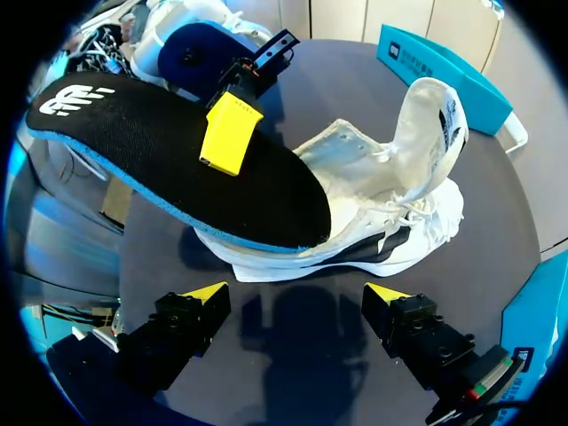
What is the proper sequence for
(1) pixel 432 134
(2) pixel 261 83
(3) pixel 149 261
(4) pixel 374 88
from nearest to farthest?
(1) pixel 432 134, (2) pixel 261 83, (3) pixel 149 261, (4) pixel 374 88

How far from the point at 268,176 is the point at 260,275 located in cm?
11.5

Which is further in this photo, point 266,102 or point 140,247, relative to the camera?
point 266,102

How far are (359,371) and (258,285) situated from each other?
6.11 inches

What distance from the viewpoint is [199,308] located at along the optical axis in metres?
0.068

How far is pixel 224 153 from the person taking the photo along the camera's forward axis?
7.9 cm

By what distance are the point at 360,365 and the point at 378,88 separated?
503mm

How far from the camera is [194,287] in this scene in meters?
0.192

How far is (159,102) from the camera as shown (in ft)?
0.201

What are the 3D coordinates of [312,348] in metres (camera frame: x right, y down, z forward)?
(0.017, 0.138, 0.163)

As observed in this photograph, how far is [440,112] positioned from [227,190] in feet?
0.430

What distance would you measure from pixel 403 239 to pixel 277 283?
13.5 centimetres

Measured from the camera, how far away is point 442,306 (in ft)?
0.536

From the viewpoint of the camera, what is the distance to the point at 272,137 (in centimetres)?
26.8

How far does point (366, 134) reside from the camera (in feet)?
0.859

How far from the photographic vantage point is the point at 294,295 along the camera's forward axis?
0.186 m

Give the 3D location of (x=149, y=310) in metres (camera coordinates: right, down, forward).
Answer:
(-0.208, 0.130, 0.178)

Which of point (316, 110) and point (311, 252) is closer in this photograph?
point (311, 252)

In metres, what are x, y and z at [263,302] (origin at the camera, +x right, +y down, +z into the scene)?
(-0.036, 0.090, 0.185)

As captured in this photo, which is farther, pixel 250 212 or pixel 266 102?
pixel 266 102

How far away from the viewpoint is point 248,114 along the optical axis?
0.086 meters

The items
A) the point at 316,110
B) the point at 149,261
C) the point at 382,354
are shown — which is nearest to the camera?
the point at 382,354

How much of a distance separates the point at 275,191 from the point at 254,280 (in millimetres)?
120
